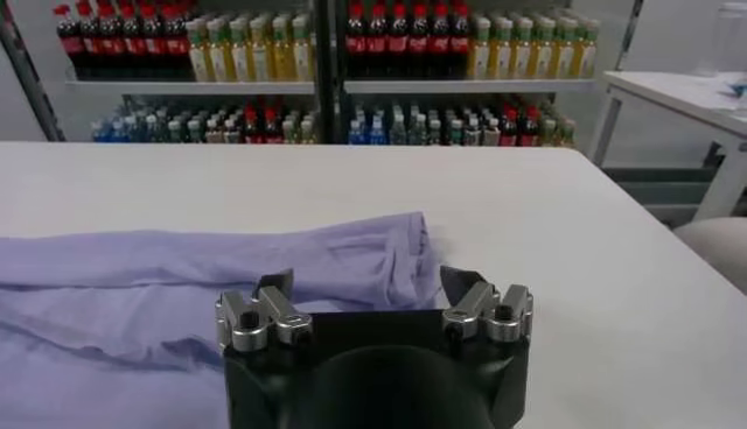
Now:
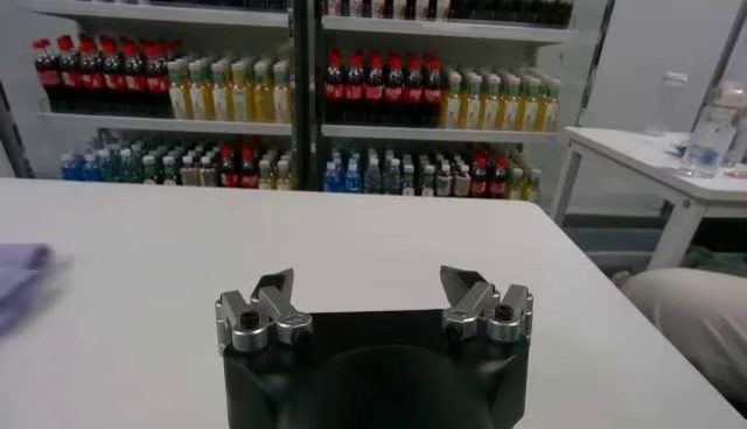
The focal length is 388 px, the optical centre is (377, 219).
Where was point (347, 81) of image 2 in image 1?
[368, 33]
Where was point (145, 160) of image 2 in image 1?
[170, 125]
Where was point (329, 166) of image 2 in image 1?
[353, 124]
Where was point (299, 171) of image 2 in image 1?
[323, 132]
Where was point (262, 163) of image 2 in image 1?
[285, 124]
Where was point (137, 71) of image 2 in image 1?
[156, 34]
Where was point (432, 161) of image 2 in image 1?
[459, 116]
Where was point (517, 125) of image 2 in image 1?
[551, 72]
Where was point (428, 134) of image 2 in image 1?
[455, 87]
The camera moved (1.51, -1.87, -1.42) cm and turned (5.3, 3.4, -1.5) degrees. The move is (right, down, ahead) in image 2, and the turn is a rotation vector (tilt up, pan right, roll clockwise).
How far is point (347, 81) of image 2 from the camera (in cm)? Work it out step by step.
Match in image 1: (368, 33)
Lens distortion: small
Corrected for the turn = (368, 33) rotated by (-5.3, -3.4, 1.5) degrees = (350, 74)
Disparity in y = 74 - 81 = -7 px, too small to triangulate
Estimated depth ≈ 136.8 cm
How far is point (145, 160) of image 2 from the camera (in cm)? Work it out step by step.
Match in image 1: (170, 125)
Lens distortion: small
Corrected for the turn = (170, 125) rotated by (-5.3, -3.4, 1.5) degrees = (146, 154)
Disparity in y = 154 - 160 = -6 px, too small to triangulate
Estimated depth ≈ 143.5 cm
